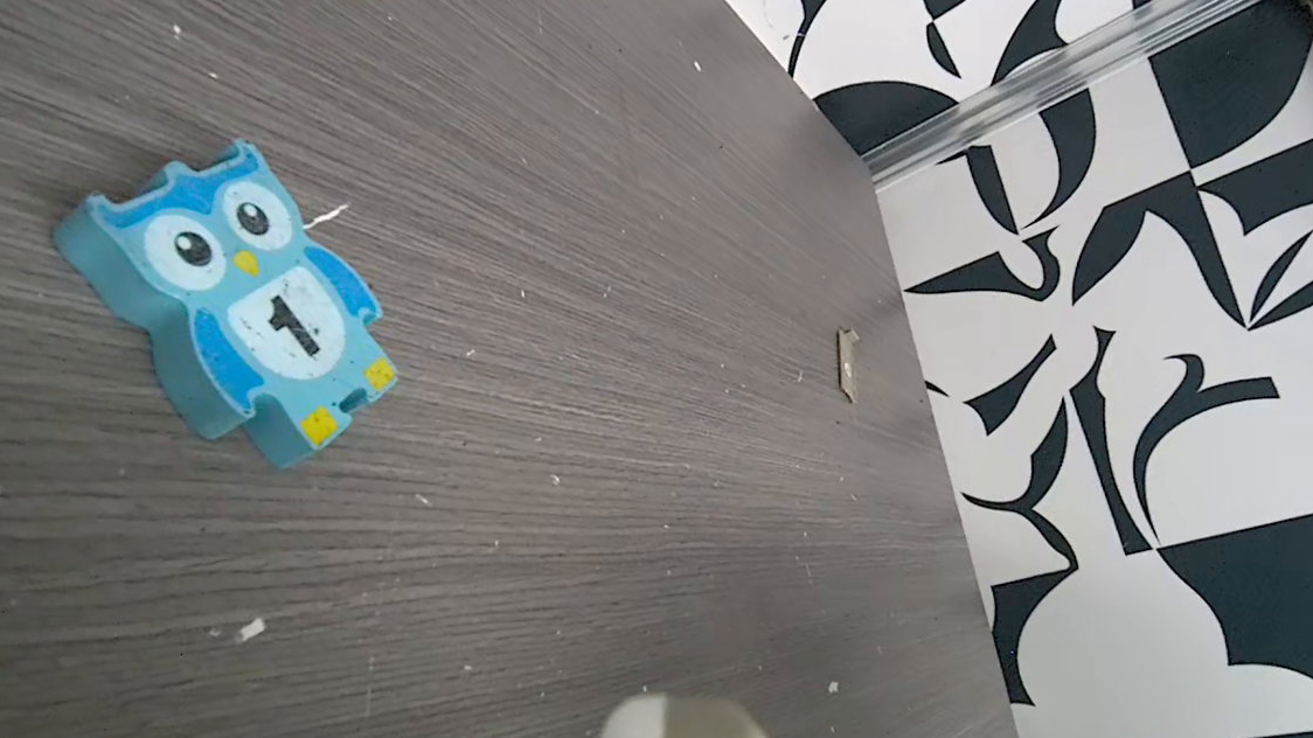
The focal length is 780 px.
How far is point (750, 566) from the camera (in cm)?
40.0
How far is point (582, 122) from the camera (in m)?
0.39
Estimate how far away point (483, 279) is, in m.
0.29
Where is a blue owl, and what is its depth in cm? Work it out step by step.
Location: (196, 259)
Edge pixels: (154, 359), (313, 243)
Apparent size = √((313 − 154)² + (359 − 243)²) = 197 px
Physical size ≈ 4.7 cm
Distance = focal length × physical size / apparent size = 780 × 4.7 / 197 = 18.6 cm
